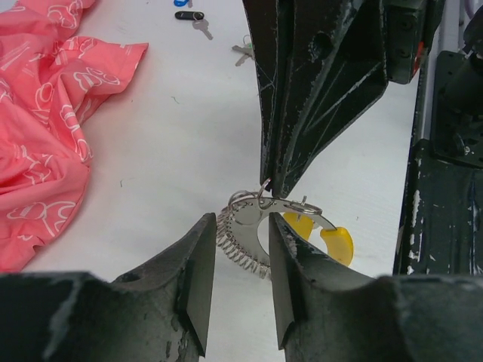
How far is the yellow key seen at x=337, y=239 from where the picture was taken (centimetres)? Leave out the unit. 18.4
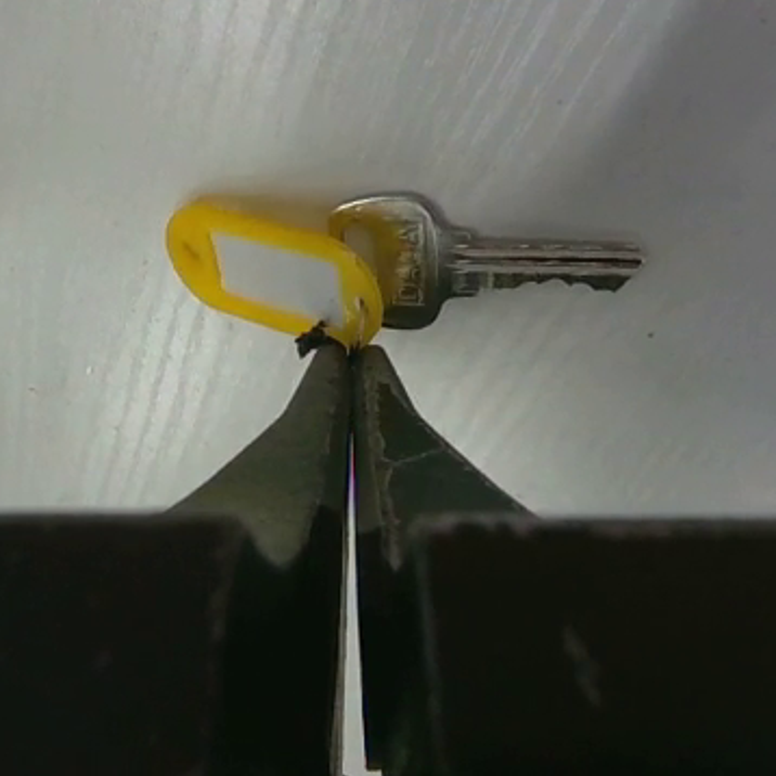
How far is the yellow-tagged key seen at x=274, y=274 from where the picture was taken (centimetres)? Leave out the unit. 16.0
